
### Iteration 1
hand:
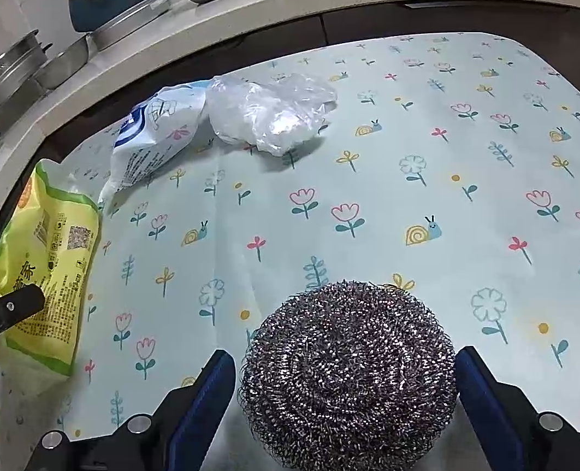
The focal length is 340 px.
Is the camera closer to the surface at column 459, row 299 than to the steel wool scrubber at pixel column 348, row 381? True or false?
false

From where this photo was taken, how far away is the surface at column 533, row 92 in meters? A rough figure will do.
The depth is 0.21 metres.

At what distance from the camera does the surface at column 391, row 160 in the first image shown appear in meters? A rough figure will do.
Roughly 0.20 metres.

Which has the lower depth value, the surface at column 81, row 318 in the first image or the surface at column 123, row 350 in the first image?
That's the surface at column 123, row 350 in the first image.


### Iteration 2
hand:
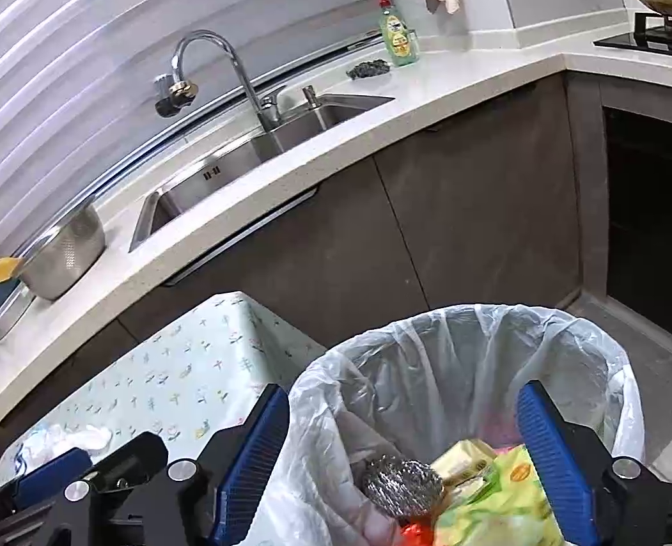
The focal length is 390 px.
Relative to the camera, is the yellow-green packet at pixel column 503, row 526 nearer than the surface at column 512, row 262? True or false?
true

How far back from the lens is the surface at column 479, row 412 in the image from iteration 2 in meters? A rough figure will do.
About 0.38 metres.

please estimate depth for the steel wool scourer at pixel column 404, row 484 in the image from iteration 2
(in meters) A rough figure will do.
That's 0.30 metres.

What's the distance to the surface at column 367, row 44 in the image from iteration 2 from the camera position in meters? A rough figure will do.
Approximately 1.13 metres.

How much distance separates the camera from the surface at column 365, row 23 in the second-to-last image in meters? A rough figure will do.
I'd say 0.40 metres.

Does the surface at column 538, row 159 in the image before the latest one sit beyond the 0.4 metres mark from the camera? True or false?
false

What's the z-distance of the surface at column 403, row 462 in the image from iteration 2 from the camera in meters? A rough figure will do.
0.33 metres or so.

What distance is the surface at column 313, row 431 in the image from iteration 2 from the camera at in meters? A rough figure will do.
0.27 metres, roughly.

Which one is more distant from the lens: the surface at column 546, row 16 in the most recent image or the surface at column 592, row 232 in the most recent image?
The surface at column 592, row 232 in the most recent image, by depth.

